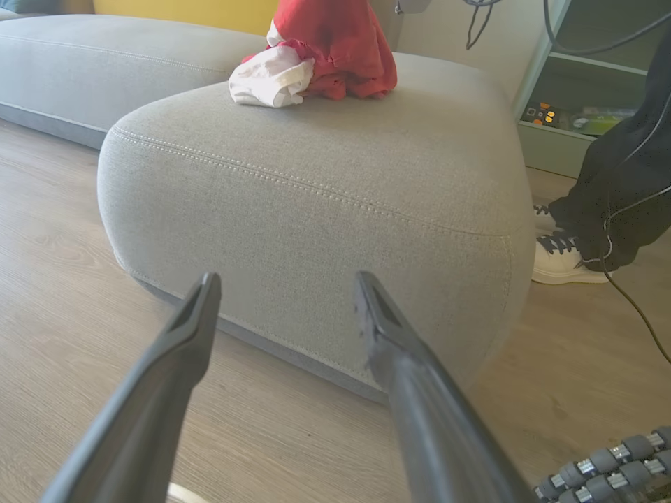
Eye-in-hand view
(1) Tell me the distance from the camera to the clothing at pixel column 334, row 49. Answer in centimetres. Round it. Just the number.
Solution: 43
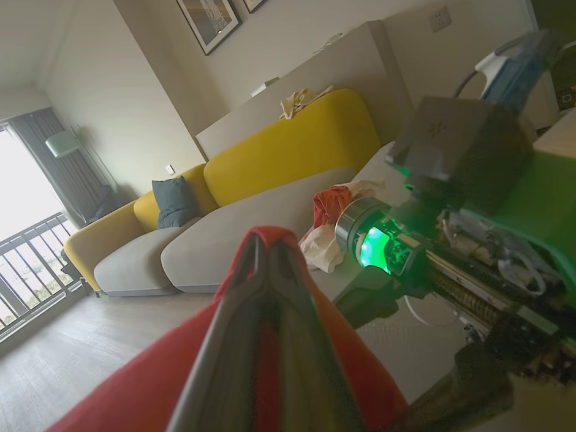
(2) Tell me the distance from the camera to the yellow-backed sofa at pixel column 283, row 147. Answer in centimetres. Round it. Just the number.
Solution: 157
